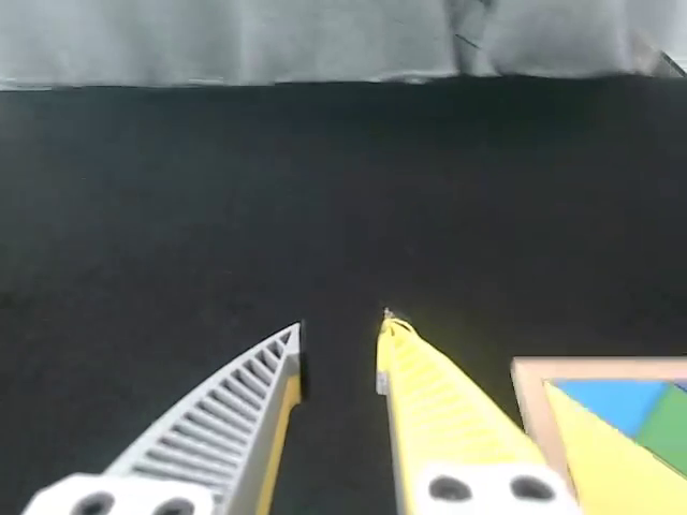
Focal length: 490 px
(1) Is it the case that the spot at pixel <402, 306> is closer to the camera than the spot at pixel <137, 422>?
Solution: nope
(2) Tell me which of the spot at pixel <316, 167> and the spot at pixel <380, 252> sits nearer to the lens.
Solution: the spot at pixel <380, 252>
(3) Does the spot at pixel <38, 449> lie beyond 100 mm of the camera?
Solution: yep
